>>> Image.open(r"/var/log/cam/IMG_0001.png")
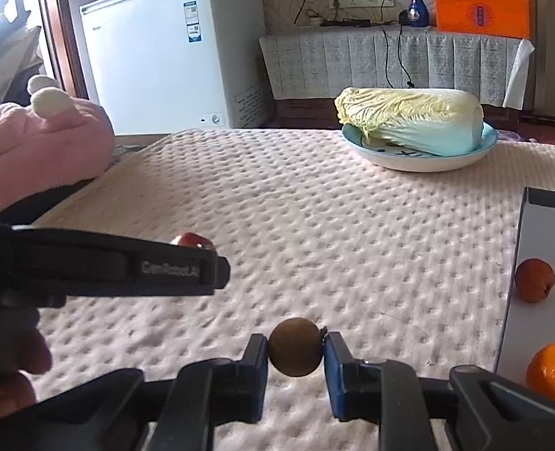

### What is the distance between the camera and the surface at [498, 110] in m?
Approximately 1.6 metres

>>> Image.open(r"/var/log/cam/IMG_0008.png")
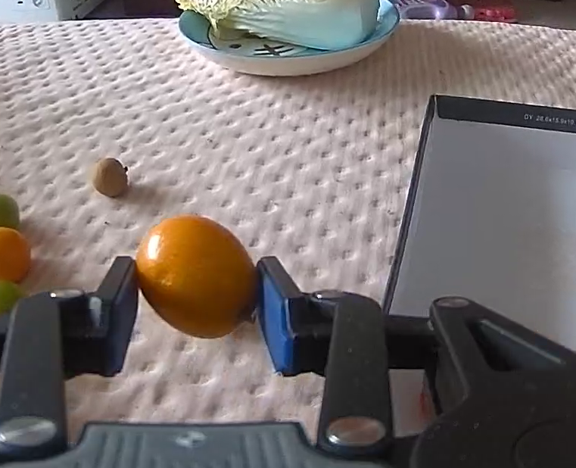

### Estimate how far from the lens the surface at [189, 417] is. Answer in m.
Approximately 0.2 metres

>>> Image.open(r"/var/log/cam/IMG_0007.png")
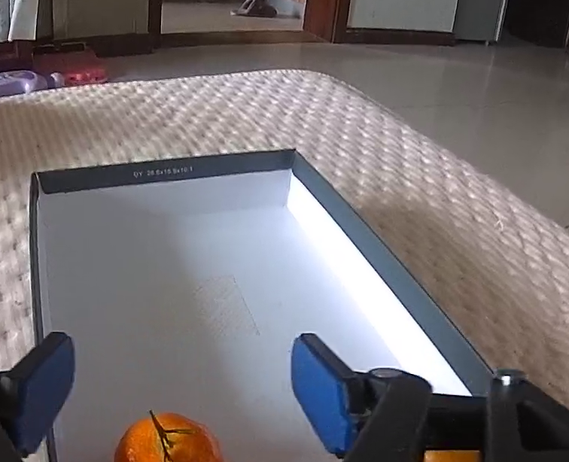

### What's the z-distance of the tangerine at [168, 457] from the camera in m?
Approximately 0.2 metres

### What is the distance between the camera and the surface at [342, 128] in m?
Approximately 0.5 metres

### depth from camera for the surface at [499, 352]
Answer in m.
Approximately 0.3 metres

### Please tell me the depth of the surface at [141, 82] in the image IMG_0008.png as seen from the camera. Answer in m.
Approximately 0.5 metres

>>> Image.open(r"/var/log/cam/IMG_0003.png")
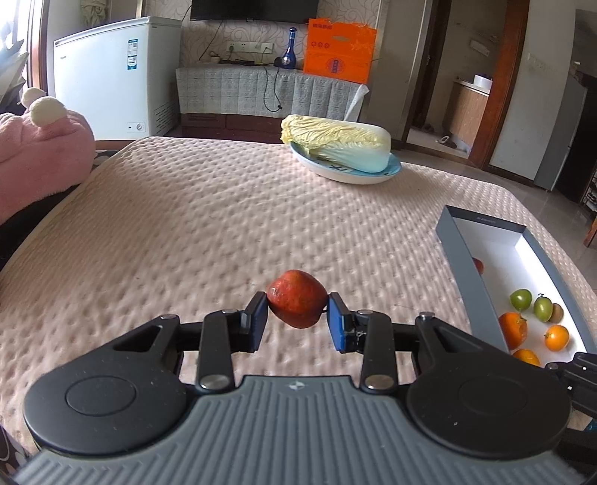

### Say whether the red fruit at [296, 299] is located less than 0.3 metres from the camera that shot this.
Yes

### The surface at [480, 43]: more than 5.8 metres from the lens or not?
No

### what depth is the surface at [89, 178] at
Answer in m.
Approximately 0.3 metres

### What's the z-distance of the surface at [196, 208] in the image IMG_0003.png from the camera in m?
Approximately 0.3 metres

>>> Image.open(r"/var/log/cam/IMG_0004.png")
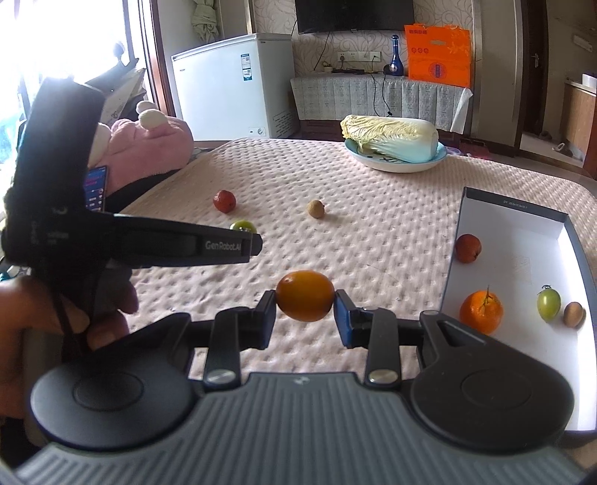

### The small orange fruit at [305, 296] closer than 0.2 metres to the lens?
Yes

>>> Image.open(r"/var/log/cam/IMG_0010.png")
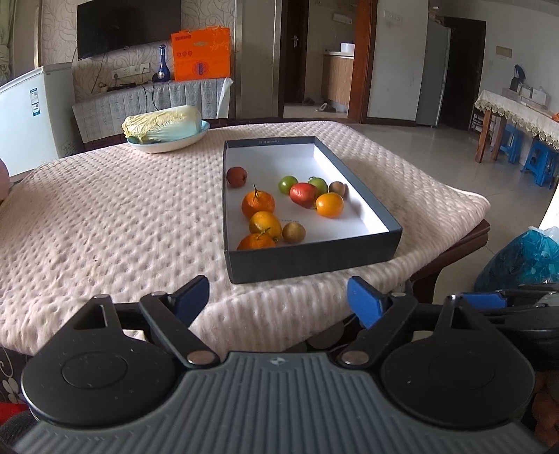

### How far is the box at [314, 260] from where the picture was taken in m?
Approximately 0.2 metres

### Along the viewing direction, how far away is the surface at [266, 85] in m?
Approximately 2.1 metres

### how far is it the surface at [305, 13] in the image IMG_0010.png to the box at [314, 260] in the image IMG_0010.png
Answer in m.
Approximately 3.7 metres

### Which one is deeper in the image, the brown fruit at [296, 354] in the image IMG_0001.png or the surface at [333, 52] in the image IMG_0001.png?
The surface at [333, 52] in the image IMG_0001.png

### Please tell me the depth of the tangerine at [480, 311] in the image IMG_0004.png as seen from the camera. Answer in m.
Approximately 0.2 metres

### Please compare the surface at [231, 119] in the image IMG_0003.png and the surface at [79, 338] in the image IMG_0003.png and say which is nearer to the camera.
The surface at [79, 338] in the image IMG_0003.png

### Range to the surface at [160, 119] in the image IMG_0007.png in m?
Approximately 0.5 metres

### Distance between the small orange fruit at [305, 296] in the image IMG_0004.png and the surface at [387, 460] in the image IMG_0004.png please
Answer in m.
Approximately 0.1 metres

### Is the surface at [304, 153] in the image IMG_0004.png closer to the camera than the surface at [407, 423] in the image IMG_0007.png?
No

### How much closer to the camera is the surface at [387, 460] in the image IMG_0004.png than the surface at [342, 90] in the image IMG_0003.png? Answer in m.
1.5 metres

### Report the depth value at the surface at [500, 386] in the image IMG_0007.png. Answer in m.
Approximately 0.1 metres

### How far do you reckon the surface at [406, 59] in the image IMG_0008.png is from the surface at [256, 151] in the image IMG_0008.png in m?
Approximately 0.2 metres

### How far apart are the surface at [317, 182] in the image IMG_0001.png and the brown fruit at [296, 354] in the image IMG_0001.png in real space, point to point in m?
Approximately 0.4 metres

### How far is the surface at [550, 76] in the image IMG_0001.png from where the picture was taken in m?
Approximately 1.7 metres

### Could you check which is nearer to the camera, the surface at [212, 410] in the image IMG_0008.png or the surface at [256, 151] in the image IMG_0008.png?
The surface at [212, 410] in the image IMG_0008.png

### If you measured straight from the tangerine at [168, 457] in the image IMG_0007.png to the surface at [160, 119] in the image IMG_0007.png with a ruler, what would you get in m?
Approximately 0.4 metres

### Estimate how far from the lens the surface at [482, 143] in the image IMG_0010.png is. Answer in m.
Approximately 1.9 metres

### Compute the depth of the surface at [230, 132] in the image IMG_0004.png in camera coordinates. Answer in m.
Approximately 1.9 metres

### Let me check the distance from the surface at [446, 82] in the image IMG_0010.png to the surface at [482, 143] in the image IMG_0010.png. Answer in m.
Approximately 1.4 metres

